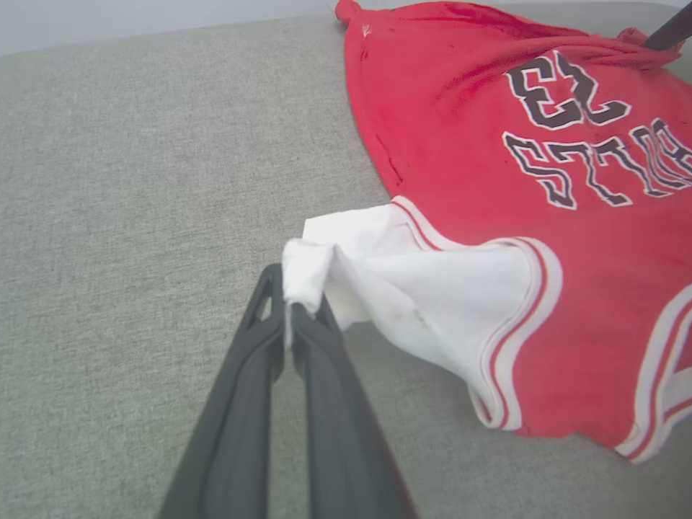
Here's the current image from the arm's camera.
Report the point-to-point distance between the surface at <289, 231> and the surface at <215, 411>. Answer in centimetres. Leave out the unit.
14.9
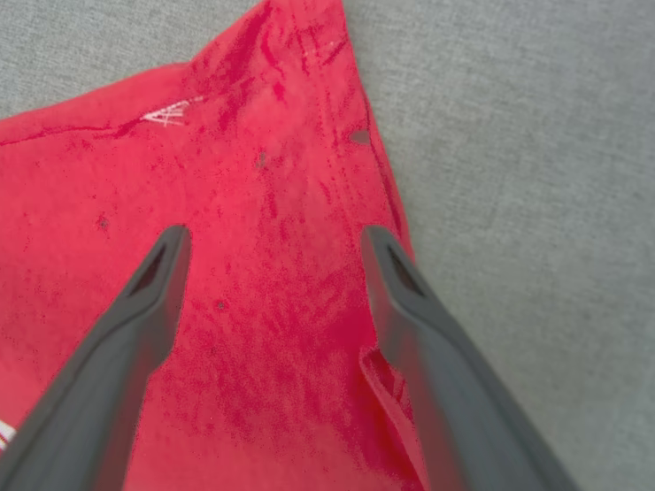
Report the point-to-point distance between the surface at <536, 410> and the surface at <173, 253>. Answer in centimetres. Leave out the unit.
15.5
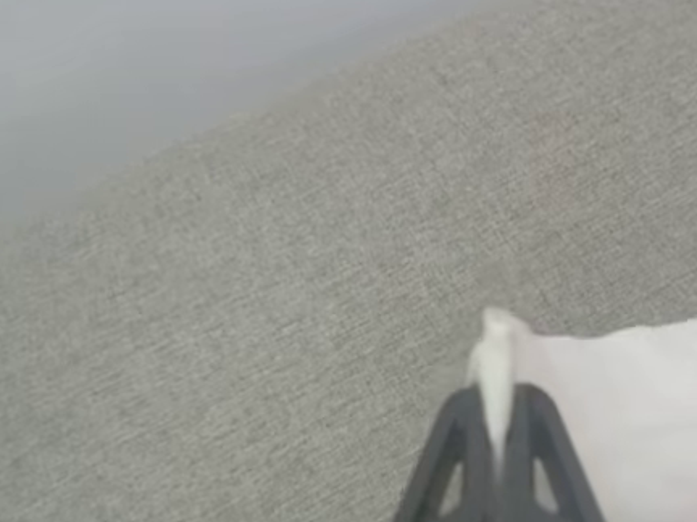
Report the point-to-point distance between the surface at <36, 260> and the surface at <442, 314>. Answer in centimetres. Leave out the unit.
14.0
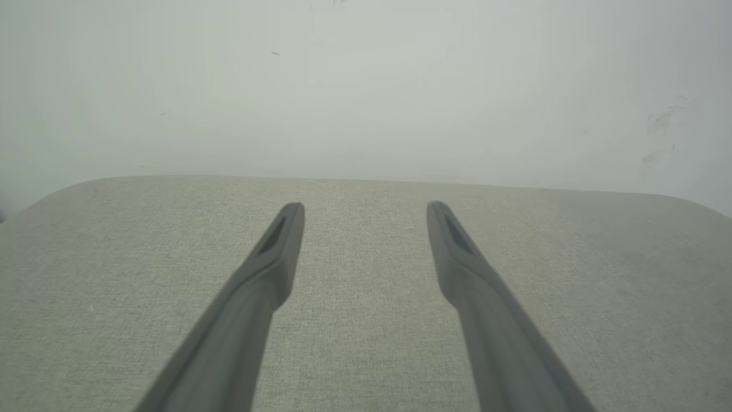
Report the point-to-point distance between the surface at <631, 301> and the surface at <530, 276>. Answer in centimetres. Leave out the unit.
9.4
